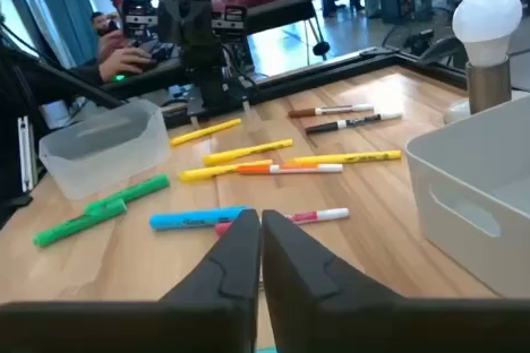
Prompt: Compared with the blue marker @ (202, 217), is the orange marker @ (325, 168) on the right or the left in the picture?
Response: right

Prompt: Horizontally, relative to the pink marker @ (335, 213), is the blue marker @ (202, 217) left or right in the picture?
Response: left

